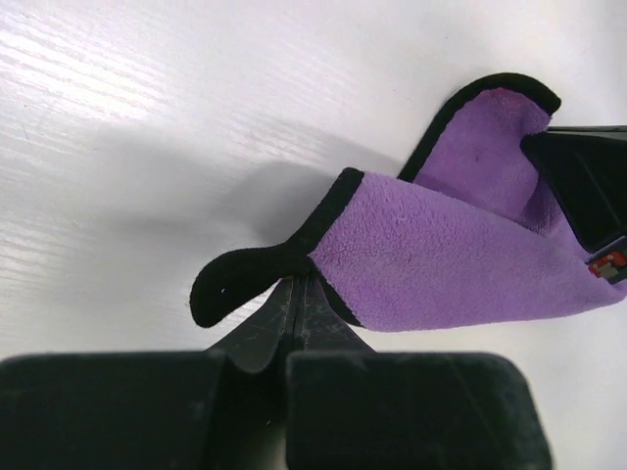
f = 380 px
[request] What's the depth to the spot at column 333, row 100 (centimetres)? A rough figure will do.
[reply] 19 cm from the camera.
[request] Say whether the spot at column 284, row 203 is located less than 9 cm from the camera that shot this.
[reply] No
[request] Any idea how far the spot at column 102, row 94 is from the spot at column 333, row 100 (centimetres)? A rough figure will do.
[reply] ~10 cm
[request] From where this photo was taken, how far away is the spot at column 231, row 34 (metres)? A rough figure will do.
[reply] Around 0.16 m.
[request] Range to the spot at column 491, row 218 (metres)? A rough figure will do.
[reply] Close to 0.21 m.
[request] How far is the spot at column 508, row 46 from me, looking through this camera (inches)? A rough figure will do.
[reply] 9 in from the camera.
